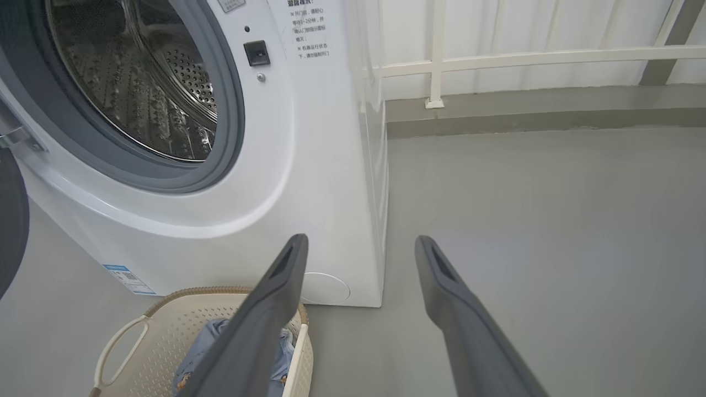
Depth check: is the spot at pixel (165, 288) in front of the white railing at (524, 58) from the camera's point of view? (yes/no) Yes
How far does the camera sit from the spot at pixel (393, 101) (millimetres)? Roughly 1128 millimetres from the viewpoint.
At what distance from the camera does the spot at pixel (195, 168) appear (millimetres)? Somewhere near 377 millimetres.
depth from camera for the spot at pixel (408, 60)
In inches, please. I'd estimate 39 inches.
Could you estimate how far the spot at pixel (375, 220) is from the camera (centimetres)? About 41 centimetres from the camera.
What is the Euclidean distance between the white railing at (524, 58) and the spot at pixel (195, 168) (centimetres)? Roughly 106 centimetres in a straight line.
